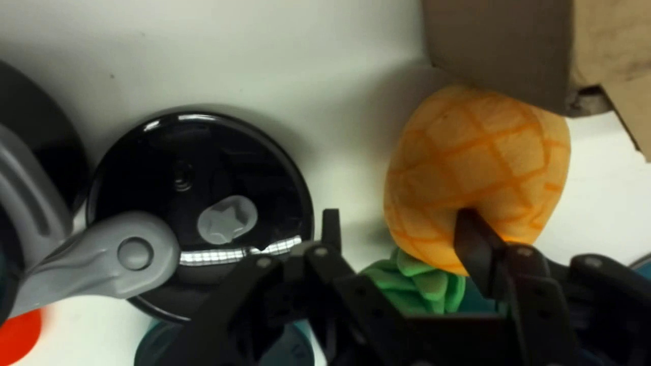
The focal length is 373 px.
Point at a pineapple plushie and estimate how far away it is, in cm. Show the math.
Location: (473, 163)
Opposite edges: (392, 153), (552, 212)
Span in pixels = √((552 − 392)² + (212 − 153)²) = 171 px
True span ≈ 7.2 cm
Distance = focal length × true span ÷ span in pixels = 373 × 7.2 ÷ 171 = 15.7 cm
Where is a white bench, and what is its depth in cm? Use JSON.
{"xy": [315, 56], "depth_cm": 18.6}
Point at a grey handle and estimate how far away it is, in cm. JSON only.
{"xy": [105, 266], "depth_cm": 19.0}
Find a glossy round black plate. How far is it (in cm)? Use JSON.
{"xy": [224, 163], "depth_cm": 19.1}
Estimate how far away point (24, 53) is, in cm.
16.7
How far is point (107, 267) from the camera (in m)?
0.190
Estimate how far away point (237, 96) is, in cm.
19.0
